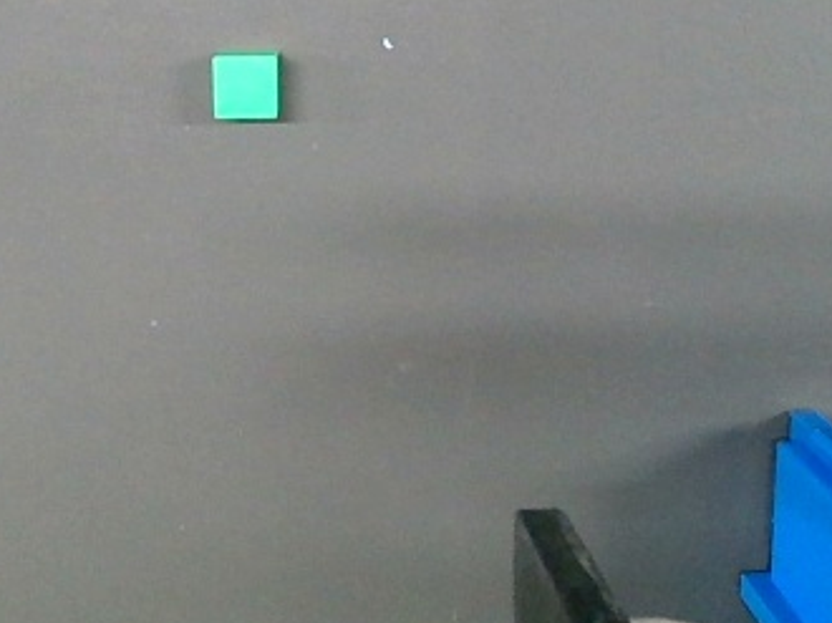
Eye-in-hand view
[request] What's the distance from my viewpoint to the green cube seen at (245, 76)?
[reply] 0.548m.
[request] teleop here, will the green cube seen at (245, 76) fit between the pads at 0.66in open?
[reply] No.
